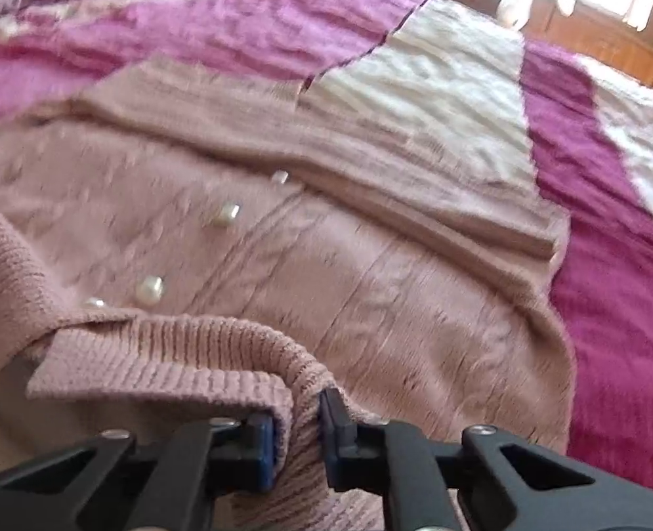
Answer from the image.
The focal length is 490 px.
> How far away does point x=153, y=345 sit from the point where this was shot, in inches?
About 5.6 in
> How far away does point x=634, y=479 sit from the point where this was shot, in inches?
About 7.9 in
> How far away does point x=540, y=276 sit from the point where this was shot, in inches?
About 12.5 in
